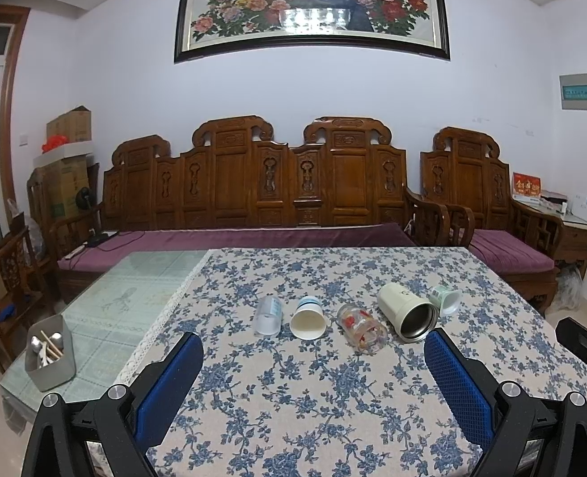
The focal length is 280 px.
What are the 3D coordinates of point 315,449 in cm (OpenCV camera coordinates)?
(2.4, 28.8, 29.3)

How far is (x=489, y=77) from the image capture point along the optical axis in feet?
4.279

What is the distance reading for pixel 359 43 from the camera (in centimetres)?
136.3

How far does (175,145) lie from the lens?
1.671m

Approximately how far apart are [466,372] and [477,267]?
0.910m

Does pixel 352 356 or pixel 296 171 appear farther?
pixel 296 171

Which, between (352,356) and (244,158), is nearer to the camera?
(352,356)

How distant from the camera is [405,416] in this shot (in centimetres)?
32.9

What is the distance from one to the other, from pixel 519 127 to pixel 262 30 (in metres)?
1.889

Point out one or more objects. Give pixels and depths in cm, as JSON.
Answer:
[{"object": "paper cup", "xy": [307, 322], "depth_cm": 52.3}]

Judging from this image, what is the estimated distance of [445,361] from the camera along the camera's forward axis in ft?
0.278

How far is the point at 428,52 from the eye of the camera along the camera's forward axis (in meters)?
1.318

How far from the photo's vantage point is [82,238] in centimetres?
147.4

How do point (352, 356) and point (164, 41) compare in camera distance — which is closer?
point (352, 356)

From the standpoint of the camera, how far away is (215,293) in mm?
711

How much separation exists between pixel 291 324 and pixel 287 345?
44mm

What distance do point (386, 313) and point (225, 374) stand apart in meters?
0.347

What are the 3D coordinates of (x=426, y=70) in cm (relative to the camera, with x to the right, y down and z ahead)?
(82.0, -110.1, 137.3)
